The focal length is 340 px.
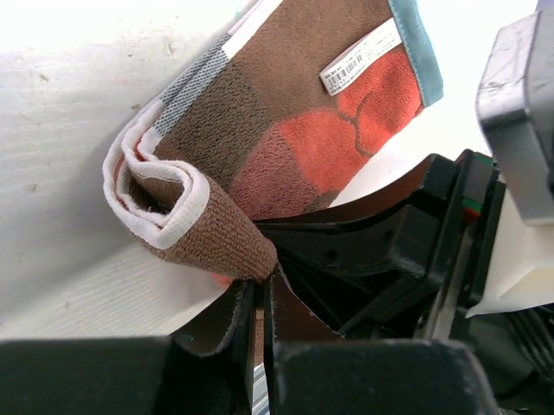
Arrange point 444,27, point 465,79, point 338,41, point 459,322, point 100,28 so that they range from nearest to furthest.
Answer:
point 459,322
point 100,28
point 338,41
point 444,27
point 465,79

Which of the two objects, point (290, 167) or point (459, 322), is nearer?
point (459, 322)

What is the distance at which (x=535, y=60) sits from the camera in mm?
68

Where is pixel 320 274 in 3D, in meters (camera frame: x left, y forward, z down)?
(-0.019, 0.166, 0.032)

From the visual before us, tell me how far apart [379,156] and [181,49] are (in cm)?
20.5

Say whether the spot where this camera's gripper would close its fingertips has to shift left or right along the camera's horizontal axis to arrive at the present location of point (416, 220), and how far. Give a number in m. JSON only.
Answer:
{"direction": "right", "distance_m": 0.052}

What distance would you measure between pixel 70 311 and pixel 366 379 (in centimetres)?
16.0

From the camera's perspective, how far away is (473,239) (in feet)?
0.37

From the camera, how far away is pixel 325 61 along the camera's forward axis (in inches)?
7.51

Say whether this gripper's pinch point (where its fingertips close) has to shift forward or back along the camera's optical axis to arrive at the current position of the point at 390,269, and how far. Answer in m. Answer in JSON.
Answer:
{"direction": "back", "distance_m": 0.042}

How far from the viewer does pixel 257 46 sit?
161 mm

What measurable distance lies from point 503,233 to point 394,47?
0.15 m

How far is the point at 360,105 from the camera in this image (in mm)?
220

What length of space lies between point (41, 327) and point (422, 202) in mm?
164

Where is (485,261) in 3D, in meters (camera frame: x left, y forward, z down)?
(-0.062, 0.103, 0.016)

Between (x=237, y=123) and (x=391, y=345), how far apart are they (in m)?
0.15

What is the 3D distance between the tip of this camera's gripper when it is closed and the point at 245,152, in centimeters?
6.2

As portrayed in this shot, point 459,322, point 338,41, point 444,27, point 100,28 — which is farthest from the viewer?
point 444,27

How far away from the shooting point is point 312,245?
0.15 m

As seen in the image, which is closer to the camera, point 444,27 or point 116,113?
point 116,113

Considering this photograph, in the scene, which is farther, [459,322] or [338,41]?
[338,41]

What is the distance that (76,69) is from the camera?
0.12 m

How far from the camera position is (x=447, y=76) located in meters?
0.35

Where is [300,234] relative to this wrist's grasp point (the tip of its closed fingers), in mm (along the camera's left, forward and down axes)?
(-17, 16, -13)

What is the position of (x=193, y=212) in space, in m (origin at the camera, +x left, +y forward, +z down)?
(0.026, 0.100, 0.001)

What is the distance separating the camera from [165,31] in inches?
5.49

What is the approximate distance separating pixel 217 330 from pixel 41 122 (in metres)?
0.10
